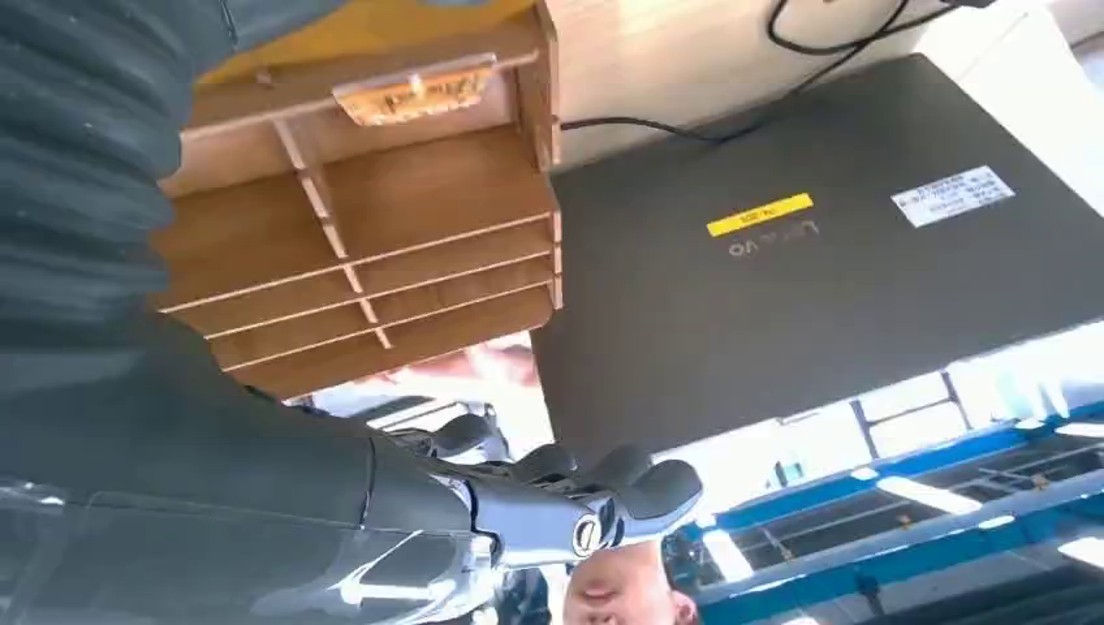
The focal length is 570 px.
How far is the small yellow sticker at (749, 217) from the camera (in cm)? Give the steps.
True span ≈ 7.7 cm
Opposite edges: (710, 230), (810, 198)
Span in pixels = sqrt((810 - 710)^2 + (230 - 198)^2) = 105 px
Depth = focal length * true span / span in pixels = 570 * 7.7 / 105 = 41.8 cm
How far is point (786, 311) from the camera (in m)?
0.373
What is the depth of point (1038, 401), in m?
5.346
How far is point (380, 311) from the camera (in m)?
0.311
